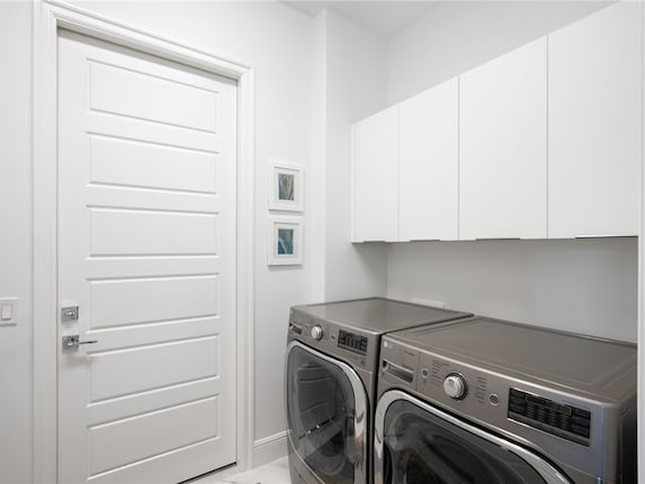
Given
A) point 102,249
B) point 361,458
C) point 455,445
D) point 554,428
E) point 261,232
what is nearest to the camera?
point 554,428

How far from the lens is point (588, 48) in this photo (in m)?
1.20

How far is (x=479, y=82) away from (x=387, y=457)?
1.57 meters

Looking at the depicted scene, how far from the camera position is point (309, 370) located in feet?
5.61

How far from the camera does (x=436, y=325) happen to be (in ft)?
5.26

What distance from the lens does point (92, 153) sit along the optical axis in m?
1.58

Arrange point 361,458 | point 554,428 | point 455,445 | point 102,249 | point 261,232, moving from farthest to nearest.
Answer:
point 261,232
point 102,249
point 361,458
point 455,445
point 554,428

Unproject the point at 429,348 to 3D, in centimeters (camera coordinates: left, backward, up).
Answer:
(-37, -120, -37)

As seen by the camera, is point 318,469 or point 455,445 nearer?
point 455,445

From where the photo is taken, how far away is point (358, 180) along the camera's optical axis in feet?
7.28

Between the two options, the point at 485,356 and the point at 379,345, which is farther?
the point at 379,345

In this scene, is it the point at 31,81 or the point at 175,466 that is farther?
the point at 175,466

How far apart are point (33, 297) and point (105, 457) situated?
85 centimetres

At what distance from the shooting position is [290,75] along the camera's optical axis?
2.15 meters

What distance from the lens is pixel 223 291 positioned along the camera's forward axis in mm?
1957

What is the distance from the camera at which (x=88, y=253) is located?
157 centimetres

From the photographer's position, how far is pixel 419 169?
70.9 inches

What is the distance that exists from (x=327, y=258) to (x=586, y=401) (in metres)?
1.48

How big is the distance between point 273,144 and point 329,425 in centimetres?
156

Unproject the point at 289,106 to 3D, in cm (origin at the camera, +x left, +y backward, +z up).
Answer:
(21, -215, 86)

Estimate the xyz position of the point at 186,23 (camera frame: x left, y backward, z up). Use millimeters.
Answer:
(714, -1758, 1146)

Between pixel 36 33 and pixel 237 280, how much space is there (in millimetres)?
1441

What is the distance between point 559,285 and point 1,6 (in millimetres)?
2659
